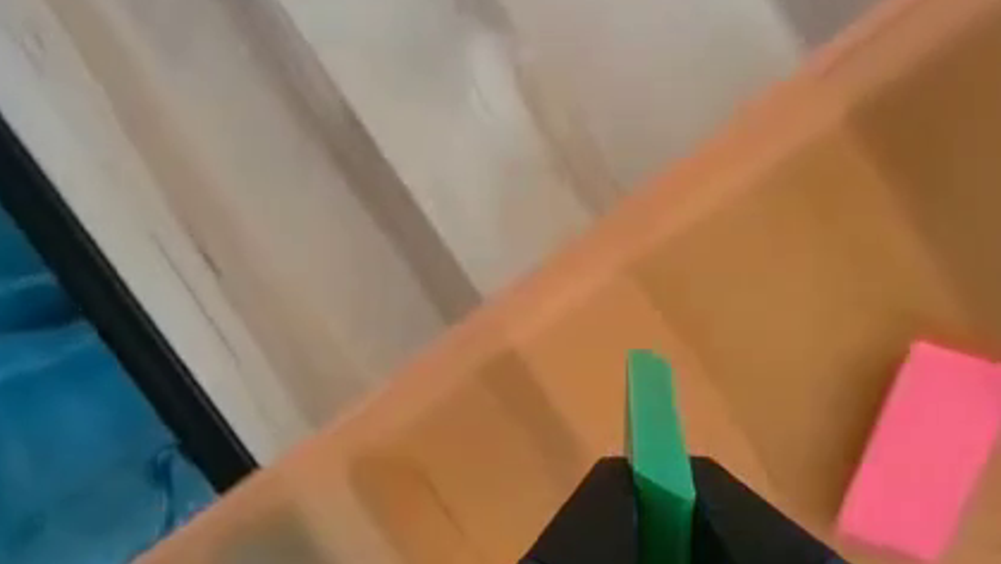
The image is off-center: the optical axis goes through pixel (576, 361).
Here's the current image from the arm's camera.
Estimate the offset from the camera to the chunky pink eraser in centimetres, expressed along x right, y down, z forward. [7.2, 0.9, 15.4]
